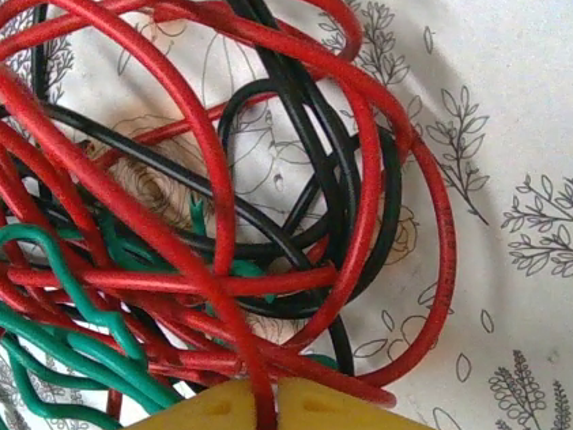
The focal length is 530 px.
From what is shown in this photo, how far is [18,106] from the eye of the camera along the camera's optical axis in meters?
0.074

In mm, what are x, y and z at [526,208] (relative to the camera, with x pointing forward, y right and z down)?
(116, 51, -1)

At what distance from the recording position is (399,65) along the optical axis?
0.119 metres

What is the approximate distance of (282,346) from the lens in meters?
0.113

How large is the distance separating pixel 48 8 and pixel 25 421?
0.117 m

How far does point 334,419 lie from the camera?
0.075 metres

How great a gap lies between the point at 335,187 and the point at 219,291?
0.044 meters

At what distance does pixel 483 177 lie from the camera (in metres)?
0.118

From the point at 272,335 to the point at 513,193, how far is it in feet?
0.210

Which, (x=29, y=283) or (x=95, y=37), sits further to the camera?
(x=95, y=37)

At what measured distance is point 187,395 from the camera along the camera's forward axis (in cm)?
13.4

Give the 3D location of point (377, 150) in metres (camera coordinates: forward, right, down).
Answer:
(0.100, 0.017, -0.012)

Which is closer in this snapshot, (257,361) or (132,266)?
(257,361)

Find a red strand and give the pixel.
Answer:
(264, 391)

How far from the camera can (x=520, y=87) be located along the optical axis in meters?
0.114

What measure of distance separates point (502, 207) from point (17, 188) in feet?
0.335

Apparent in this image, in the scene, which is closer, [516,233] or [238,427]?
[238,427]

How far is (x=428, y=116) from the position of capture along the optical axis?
119 mm
